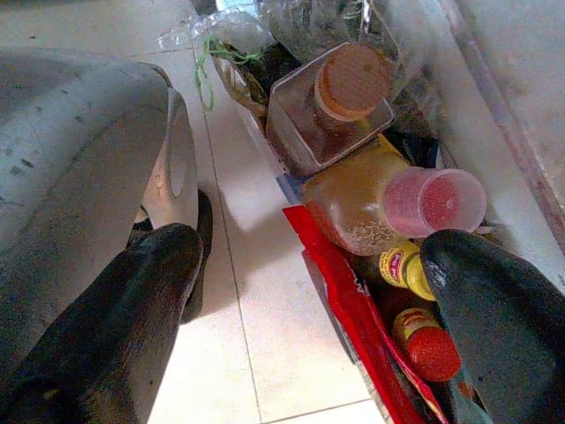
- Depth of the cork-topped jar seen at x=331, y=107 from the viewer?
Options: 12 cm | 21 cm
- 21 cm
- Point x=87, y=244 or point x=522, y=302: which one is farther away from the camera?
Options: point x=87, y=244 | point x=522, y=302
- point x=87, y=244
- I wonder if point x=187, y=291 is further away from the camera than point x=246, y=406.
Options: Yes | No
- No
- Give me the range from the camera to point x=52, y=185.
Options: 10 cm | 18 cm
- 10 cm
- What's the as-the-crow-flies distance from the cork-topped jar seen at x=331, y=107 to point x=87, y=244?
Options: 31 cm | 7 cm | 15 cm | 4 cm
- 15 cm
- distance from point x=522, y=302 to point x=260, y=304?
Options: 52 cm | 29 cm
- 52 cm
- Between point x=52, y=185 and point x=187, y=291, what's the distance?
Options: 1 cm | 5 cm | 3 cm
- 5 cm
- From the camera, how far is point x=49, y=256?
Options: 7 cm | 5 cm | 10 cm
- 10 cm
